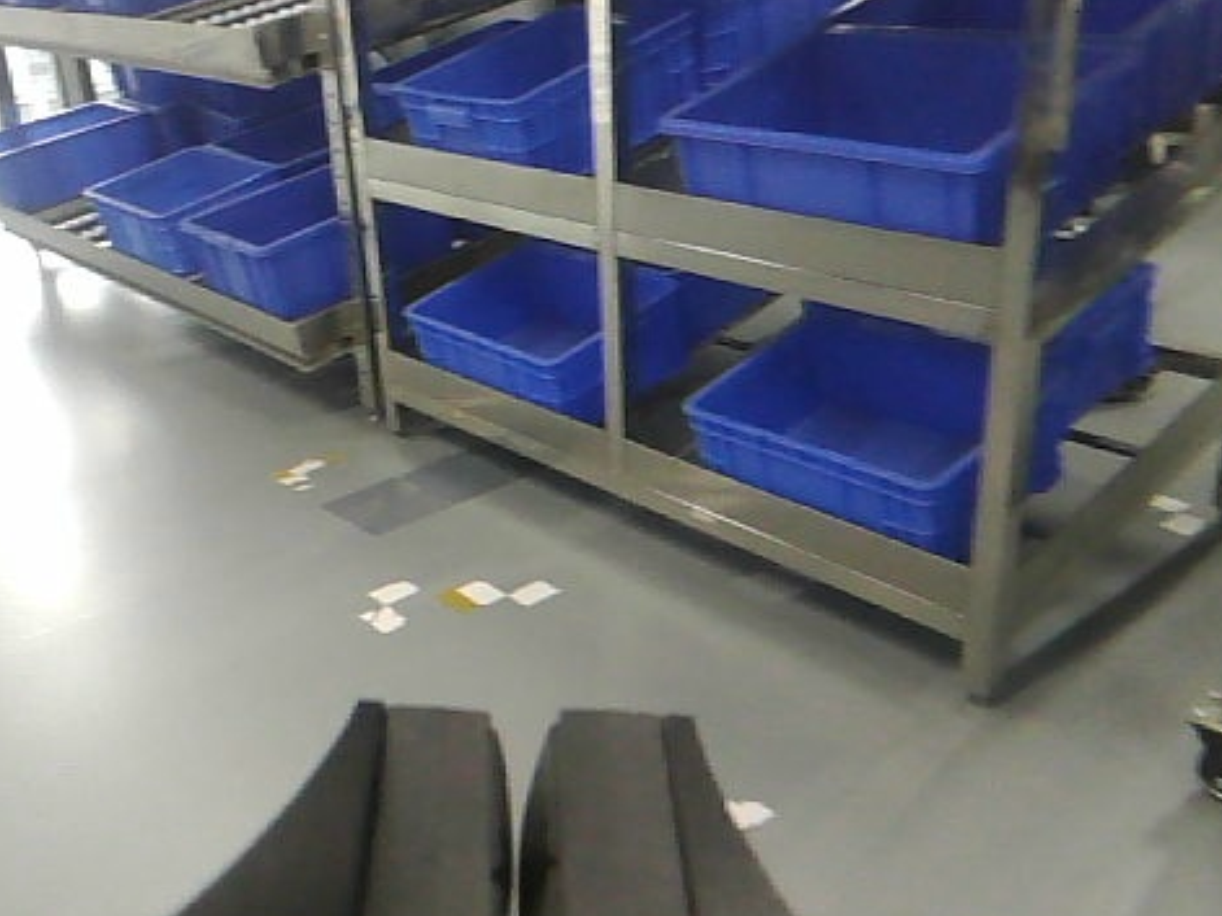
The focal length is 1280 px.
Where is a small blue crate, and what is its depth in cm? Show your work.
Pixel: (164, 190)
Opposite edges: (111, 243), (277, 174)
Size in pixels = √((277 - 111)² + (243 - 174)²) = 180 px
Actual size ≈ 40.6 cm
Distance = focal length × actual size / size in pixels = 1280 × 40.6 / 180 = 288.7 cm
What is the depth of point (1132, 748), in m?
1.54
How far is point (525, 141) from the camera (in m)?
2.07
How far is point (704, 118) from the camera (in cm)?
183.1
